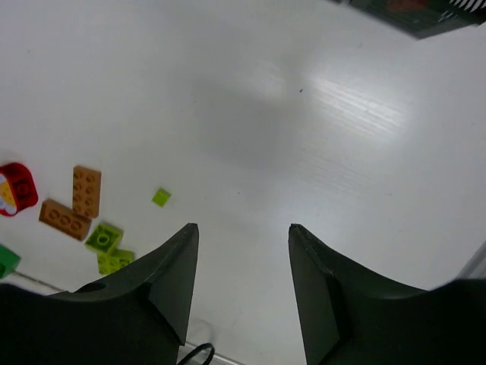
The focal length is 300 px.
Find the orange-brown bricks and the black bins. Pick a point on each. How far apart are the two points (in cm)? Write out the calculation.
Orange-brown bricks: at (86, 190), depth ≈ 36.6 cm
Black bins: at (424, 15), depth ≈ 20.9 cm
Difference across the image ≈ 34.9 cm
Depth difference = 36.6 - 20.9 = 15.7 cm
Straight-line distance = sqrt(difference across the image^2 + depth difference^2) = sqrt(34.9^2 + 15.7^2) = 38.3 cm
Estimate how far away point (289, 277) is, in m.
0.384
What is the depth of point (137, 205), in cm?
37.7
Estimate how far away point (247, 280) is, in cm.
39.4
